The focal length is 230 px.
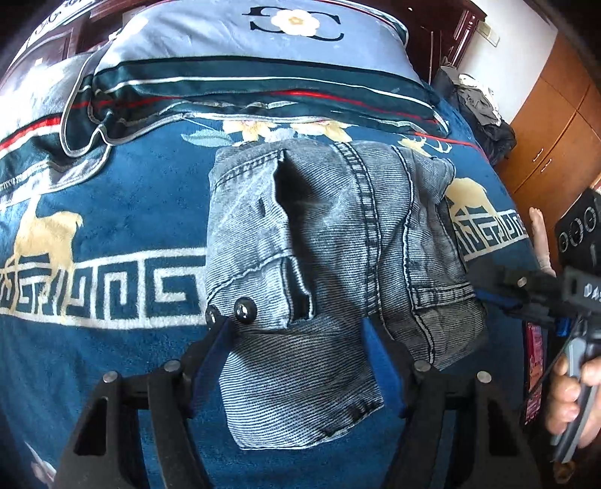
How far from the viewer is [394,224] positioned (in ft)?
0.405

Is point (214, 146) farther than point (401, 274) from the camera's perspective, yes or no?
Yes

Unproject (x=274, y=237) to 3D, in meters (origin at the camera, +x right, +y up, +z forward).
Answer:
(-0.011, 0.010, 0.113)

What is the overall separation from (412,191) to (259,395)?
14.4cm

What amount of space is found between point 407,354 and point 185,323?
0.447 ft

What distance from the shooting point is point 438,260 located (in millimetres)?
128

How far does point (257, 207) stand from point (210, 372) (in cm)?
8.6

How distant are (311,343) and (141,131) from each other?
0.322 metres

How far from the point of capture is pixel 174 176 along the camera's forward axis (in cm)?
20.3

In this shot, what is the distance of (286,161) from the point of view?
13.4 cm

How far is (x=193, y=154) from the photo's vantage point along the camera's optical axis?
0.224 metres

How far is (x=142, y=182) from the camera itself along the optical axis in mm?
193

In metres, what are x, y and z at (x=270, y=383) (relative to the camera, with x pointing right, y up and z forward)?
(-0.012, -0.057, 0.093)

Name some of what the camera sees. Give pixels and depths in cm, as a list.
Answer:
- pillow (262, 63): 26.5 cm
- blue deer-pattern blanket (112, 210): 17.3 cm

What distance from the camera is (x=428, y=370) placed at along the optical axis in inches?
2.50

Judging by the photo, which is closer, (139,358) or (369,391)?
(369,391)

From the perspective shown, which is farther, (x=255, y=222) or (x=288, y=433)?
(x=255, y=222)

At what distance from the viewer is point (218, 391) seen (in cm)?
12.4
